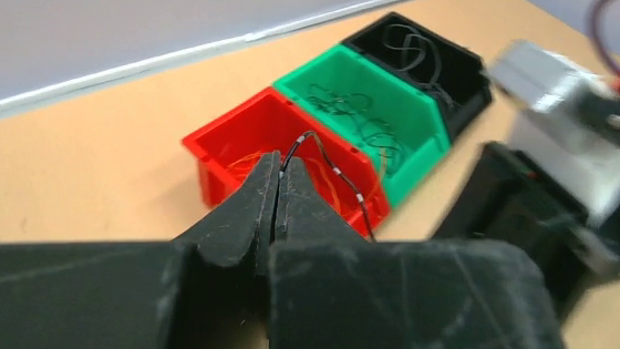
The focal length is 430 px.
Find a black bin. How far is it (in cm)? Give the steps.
Position in the image: (460, 88)
Edges: (378, 19), (480, 112)
Apparent span = √((480 − 378)² + (112 − 19)²) = 138 px
Real span ≈ 17.9 cm
Depth = focal length × real span / apparent span = 430 × 17.9 / 138 = 55.8 cm
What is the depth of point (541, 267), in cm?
19.9
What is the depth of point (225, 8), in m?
0.627
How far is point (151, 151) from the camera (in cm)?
49.3
